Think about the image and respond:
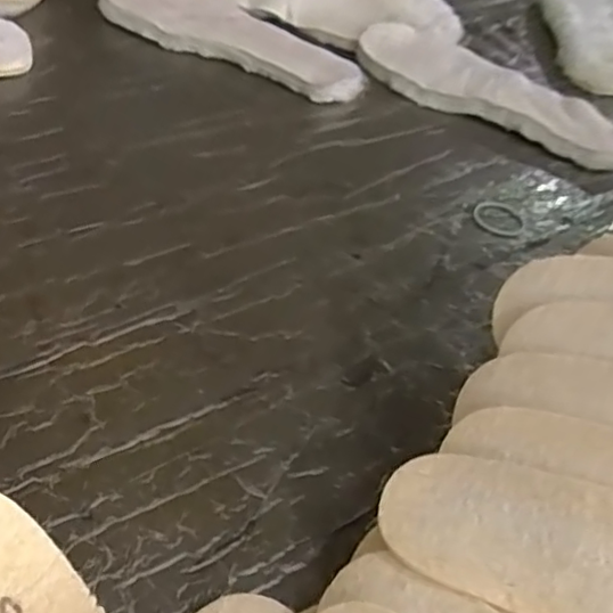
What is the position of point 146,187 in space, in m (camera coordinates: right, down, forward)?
(-0.129, -0.092, 0.544)

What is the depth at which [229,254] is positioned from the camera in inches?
20.15

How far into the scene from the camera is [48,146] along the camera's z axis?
0.556 meters

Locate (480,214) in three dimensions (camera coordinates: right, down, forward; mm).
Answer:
(135, -69, 620)

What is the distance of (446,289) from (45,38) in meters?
0.467

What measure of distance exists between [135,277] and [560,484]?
29.1 centimetres

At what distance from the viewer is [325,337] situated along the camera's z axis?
471 millimetres

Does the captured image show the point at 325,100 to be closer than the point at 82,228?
No

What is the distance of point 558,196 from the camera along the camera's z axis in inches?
25.85

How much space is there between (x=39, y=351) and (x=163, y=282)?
0.107 metres

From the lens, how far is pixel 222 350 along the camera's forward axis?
0.438 meters

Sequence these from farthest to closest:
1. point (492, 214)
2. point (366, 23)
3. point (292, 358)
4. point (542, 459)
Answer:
1. point (366, 23)
2. point (492, 214)
3. point (292, 358)
4. point (542, 459)

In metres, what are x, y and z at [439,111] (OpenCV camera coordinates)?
(0.118, -0.180, 0.732)

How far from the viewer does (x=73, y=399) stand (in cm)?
38.1

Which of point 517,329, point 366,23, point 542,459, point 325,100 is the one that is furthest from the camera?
point 366,23

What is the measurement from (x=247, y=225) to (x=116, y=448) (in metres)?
0.234

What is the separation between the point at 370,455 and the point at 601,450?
0.119m

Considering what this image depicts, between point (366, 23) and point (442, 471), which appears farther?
point (366, 23)

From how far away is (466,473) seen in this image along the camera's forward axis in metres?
0.337

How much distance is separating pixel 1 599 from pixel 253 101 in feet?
1.750

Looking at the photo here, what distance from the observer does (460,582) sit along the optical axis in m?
0.302

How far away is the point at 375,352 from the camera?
0.472 meters

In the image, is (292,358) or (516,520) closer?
(516,520)
